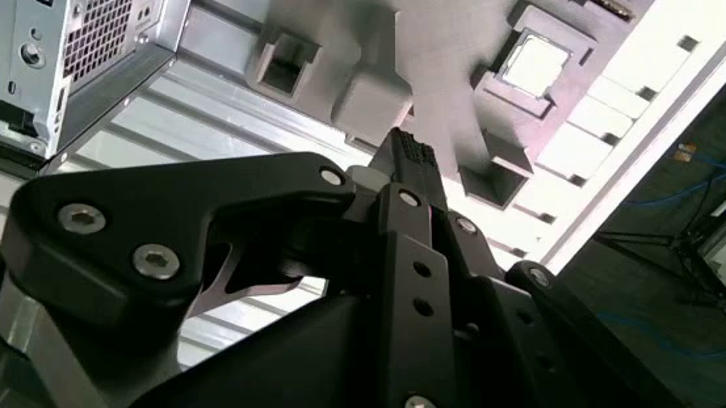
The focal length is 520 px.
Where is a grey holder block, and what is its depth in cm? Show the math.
Location: (280, 68)
Opposite edges: (256, 53), (308, 78)
Span in pixels = √((308 − 256)² + (78 − 53)²) = 58 px
True span ≈ 3.5 cm
Distance from the camera = focal length × true span ÷ span in pixels = 520 × 3.5 ÷ 58 = 31.4 cm
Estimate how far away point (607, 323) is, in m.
1.631
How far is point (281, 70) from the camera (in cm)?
34.3
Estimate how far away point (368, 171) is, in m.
0.148
